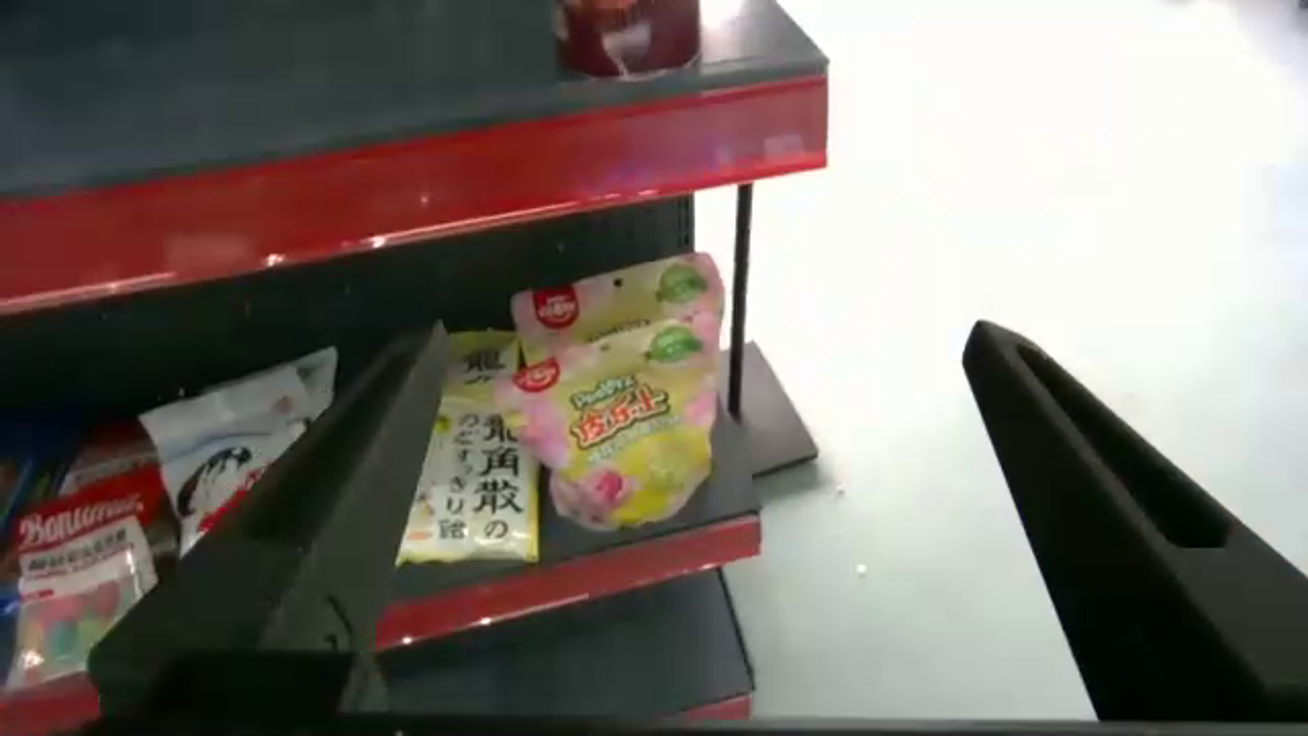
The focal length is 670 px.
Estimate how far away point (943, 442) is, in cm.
124.2
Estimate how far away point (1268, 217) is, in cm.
158.9
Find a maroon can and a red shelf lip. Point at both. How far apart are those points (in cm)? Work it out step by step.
Maroon can: at (624, 37), depth: about 27.4 cm
Red shelf lip: at (184, 227), depth: about 26.7 cm
Gap in the image plane: about 19.3 cm
Depth gap = 27.4 - 26.7 = 0.7 cm
Distance = sqrt(gap in the image plane^2 + depth gap^2) = sqrt(19.3^2 + 0.7^2) = 19.3 cm
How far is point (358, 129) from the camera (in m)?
0.271
